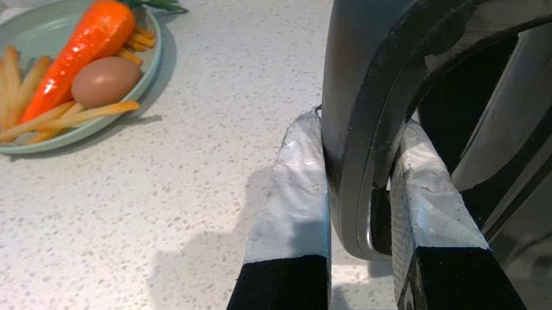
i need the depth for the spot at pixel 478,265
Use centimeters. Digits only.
7.7
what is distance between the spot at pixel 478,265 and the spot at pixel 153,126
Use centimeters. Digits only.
33.4
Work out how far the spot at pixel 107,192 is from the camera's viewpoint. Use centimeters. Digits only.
33.6
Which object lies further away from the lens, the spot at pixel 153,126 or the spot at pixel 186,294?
spot at pixel 153,126
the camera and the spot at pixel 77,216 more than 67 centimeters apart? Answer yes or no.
No
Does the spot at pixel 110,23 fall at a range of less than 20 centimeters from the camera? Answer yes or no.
No
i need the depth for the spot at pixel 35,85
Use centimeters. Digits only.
39.3
